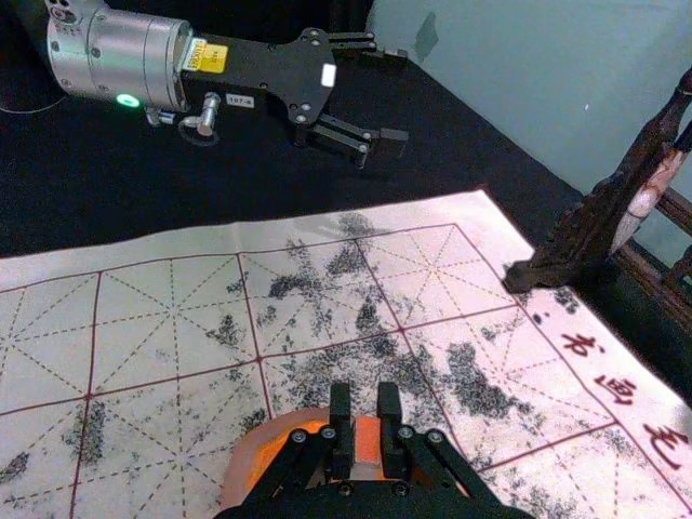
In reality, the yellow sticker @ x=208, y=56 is 2 cm wide.
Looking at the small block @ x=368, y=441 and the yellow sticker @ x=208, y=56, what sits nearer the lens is the small block.
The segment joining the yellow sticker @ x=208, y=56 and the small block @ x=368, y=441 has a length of 25 cm.
